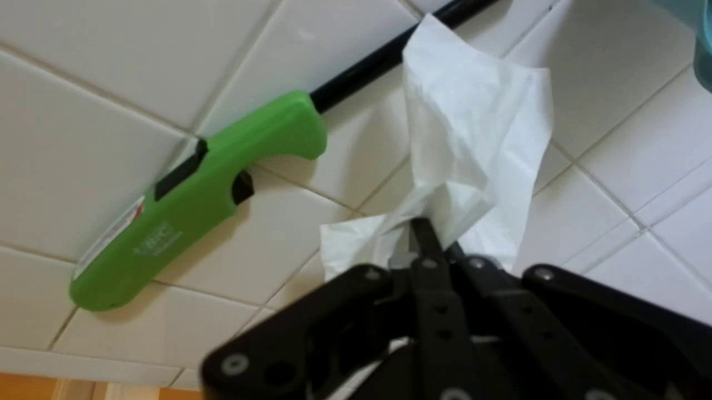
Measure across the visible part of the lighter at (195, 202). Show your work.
True size ≈ 3.6 cm
Edges: (170, 171), (214, 227)
Size in pixels = √((214 - 170)² + (227 - 171)²) = 71 px
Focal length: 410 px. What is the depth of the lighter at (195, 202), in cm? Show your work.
Depth = focal length × true size / size in pixels = 410 × 3.6 / 71 = 20.8 cm
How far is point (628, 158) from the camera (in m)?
0.29
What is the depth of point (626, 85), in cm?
24.6
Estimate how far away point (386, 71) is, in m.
0.20
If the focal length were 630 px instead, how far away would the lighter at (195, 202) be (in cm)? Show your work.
Depth = focal length × true size / size in pixels = 630 × 3.6 / 71 = 31.9 cm
